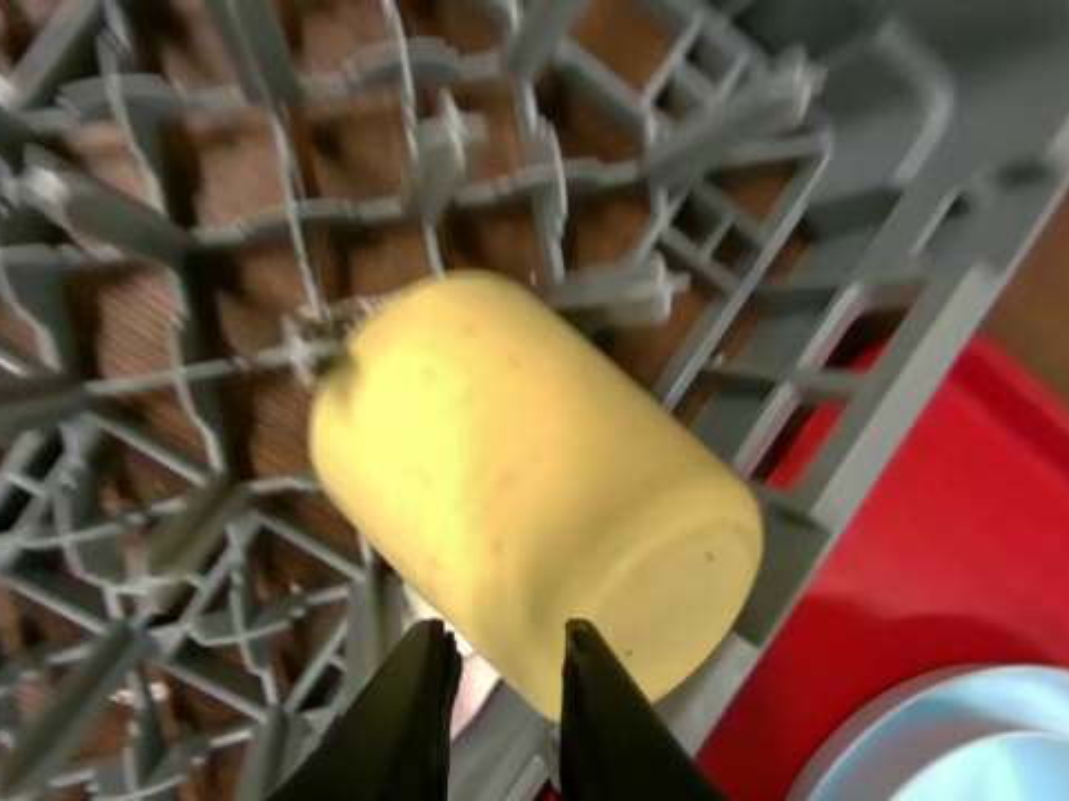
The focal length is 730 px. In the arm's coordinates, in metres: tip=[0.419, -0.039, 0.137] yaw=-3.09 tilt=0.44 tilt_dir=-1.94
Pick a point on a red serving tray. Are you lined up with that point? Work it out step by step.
Red serving tray: pixel (998, 581)
Where the gripper would land: (462, 570)
Error right in the image ≈ 0.225 m
Error up in the image ≈ -0.043 m
Image right, in the arm's axes = (cos(yaw), sin(yaw)) = (cos(-3.09), sin(-3.09)) = (-0.999, -0.052)
Image up, in the arm's axes = (-sin(yaw), cos(yaw)) = (0.052, -0.999)
Move = error right * image right + error up * image up = 0.225 * (-0.999, -0.052) + (-0.043) * (0.052, -0.999) = (-0.227, 0.031) m
Goal = tip + move = (0.419, -0.039) + (-0.227, 0.031) = (0.192, -0.008) m
Length of the move = sqrt((-0.227)^2 + 0.031^2) = 0.229 m
Lined up (within 0.02 m)? 0.229 >= 0.02, so no
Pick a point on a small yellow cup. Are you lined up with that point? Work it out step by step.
Small yellow cup: pixel (531, 490)
Where the gripper would land: (462, 570)
Error right in the image ≈ 0.012 m
Error up in the image ≈ 0.016 m
Image right, in the arm's axes = (cos(yaw), sin(yaw)) = (cos(-3.09), sin(-3.09)) = (-0.999, -0.052)
Image up, in the arm's axes = (-sin(yaw), cos(yaw)) = (0.052, -0.999)
Move = error right * image right + error up * image up = 0.012 * (-0.999, -0.052) + 0.016 * (0.052, -0.999) = (-0.011, -0.017) m
Goal = tip + move = (0.419, -0.039) + (-0.011, -0.017) = (0.408, -0.056) m
Length of the move = sqrt((-0.011)^2 + (-0.017)^2) = 0.02025 m
Lined up (within 0.02 m)? 0.02025 >= 0.02, so no
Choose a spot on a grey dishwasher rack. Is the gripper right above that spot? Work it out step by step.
Grey dishwasher rack: pixel (907, 334)
Where the gripper would land: (462, 570)
Error right in the image ≈ 0.102 m
Error up in the image ≈ 0.047 m
Image right, in the arm's axes = (cos(yaw), sin(yaw)) = (cos(-3.09), sin(-3.09)) = (-0.999, -0.052)
Image up, in the arm's axes = (-sin(yaw), cos(yaw)) = (0.052, -0.999)
Move = error right * image right + error up * image up = 0.102 * (-0.999, -0.052) + 0.047 * (0.052, -0.999) = (-0.099, -0.052) m
Goal = tip + move = (0.419, -0.039) + (-0.099, -0.052) = (0.320, -0.091) m
Length of the move = sqrt((-0.099)^2 + (-0.052)^2) = 0.112 m
Lined up (within 0.02 m)? 0.112 >= 0.02, so no
